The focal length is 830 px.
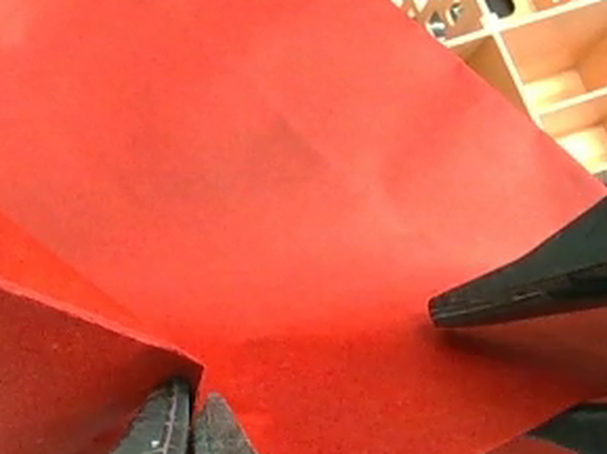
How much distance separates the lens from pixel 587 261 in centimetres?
18.5

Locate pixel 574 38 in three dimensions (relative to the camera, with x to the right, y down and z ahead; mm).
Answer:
(124, -86, 408)

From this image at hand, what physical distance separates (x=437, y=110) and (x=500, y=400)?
129mm

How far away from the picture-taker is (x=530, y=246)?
265mm

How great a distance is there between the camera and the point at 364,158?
1.001ft

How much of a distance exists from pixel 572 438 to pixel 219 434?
11.0 centimetres

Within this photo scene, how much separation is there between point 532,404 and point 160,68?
0.614ft

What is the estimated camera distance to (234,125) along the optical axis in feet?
1.008

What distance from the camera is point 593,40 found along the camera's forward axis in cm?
42.4

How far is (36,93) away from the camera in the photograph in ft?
1.001

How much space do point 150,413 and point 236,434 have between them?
0.051 feet

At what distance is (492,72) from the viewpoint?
36.7 centimetres

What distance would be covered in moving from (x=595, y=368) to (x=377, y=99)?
0.142 meters

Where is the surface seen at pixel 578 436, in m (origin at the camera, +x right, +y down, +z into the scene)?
(0.062, 0.048, 0.193)

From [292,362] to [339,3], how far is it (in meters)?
0.163

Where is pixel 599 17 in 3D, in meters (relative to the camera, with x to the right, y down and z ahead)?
(0.130, -0.092, 0.392)

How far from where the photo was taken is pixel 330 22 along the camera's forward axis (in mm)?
333

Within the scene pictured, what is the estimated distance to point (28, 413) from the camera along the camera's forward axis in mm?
145
